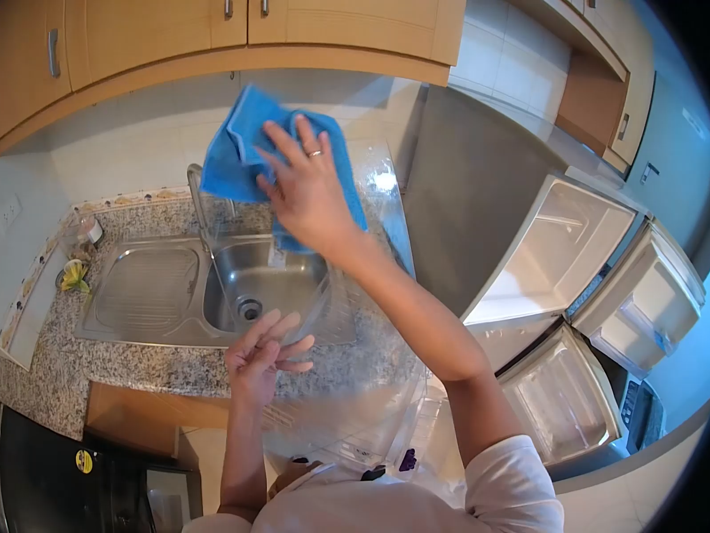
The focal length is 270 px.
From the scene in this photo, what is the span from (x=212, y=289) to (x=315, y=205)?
2.177 ft

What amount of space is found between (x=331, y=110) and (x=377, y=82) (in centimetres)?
16.5

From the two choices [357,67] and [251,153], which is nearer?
[251,153]

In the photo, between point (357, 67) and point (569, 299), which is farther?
point (569, 299)

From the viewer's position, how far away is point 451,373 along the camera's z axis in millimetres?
270

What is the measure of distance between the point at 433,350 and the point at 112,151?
1.010 metres

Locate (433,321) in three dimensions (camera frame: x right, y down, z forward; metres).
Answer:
(0.082, 0.056, 0.271)

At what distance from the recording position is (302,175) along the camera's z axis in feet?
0.825

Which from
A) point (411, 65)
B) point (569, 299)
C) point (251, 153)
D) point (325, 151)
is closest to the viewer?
point (251, 153)

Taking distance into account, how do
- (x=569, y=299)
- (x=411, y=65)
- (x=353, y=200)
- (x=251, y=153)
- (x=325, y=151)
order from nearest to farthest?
(x=251, y=153) < (x=325, y=151) < (x=353, y=200) < (x=411, y=65) < (x=569, y=299)

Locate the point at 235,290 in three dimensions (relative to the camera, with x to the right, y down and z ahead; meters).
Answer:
(-0.396, 0.080, 0.842)

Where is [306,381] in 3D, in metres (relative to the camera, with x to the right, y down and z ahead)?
(-0.103, 0.260, 0.569)

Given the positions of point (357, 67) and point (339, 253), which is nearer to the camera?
point (339, 253)

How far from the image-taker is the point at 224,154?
244mm

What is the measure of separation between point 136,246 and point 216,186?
0.800 meters

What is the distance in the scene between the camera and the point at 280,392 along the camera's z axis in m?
0.542

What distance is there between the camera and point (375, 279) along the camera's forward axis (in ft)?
0.890

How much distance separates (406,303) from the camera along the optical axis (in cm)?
27.2

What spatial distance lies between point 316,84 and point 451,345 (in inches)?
29.08

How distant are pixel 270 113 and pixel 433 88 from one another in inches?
22.34

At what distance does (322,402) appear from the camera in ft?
1.784

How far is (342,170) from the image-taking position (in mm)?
307

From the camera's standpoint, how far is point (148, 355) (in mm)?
511
